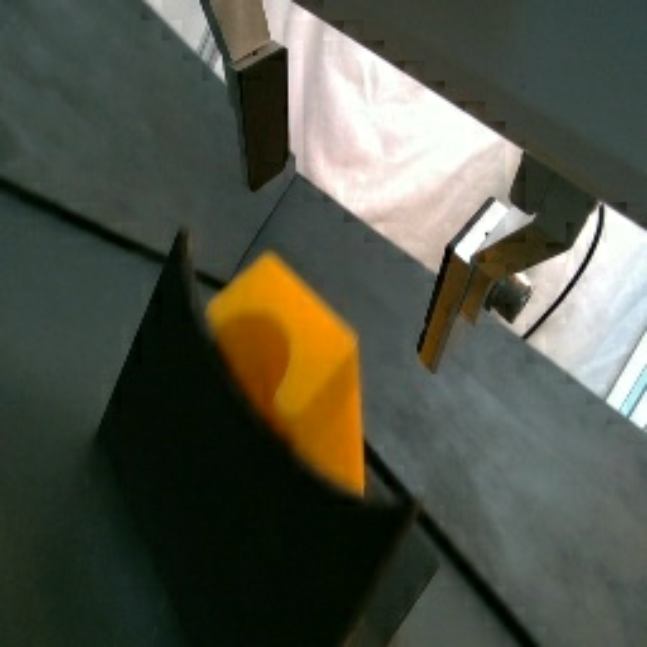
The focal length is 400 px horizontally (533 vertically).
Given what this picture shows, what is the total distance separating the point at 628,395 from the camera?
41.2cm

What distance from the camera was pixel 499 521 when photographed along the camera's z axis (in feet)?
0.997

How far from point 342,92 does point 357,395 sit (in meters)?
0.653

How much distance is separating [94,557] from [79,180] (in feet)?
0.926

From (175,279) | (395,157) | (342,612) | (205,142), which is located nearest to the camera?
(342,612)

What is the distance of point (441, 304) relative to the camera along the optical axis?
117 mm

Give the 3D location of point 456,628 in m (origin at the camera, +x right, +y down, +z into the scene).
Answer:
(0.081, 0.131, 0.227)

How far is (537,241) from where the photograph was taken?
94 mm

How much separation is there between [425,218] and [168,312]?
19.13 inches

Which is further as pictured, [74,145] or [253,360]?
[74,145]

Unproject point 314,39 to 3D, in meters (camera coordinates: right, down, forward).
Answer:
(-0.002, -0.404, 0.737)

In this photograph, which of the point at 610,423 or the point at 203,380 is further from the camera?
the point at 610,423

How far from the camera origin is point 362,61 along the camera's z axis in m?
0.687

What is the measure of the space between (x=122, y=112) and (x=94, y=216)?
8.9cm

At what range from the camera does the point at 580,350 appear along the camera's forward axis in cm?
47.0

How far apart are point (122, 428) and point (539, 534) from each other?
29.8 cm

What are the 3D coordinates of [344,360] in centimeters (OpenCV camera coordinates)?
(0.9, 0.8, 11.9)

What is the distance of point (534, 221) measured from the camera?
0.093m

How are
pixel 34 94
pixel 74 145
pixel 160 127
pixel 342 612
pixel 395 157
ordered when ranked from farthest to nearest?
pixel 395 157
pixel 160 127
pixel 74 145
pixel 34 94
pixel 342 612

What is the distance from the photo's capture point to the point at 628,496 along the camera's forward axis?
31.5 cm

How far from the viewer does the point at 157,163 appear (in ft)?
1.310

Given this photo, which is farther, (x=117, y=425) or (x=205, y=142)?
(x=205, y=142)

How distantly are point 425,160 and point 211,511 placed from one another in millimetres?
552
